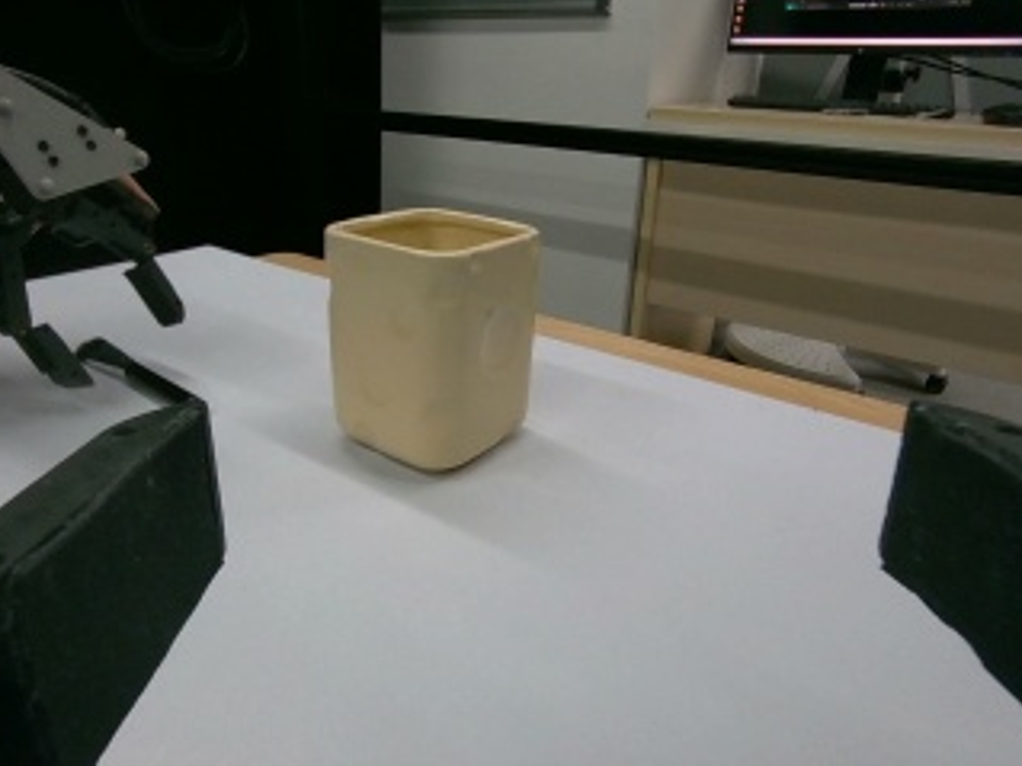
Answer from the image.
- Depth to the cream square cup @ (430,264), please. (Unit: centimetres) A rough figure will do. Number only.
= 28
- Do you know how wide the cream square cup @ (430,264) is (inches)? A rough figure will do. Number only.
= 4
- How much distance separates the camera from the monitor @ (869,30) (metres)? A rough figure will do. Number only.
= 1.50
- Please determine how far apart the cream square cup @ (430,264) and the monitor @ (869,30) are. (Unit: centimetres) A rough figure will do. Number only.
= 165
